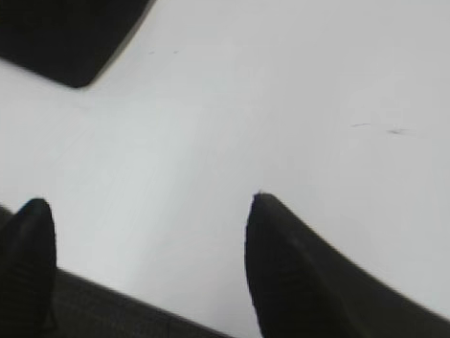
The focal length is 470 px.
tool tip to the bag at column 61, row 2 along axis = 222 mm.
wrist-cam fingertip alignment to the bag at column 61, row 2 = Left 56 mm and up 25 mm.
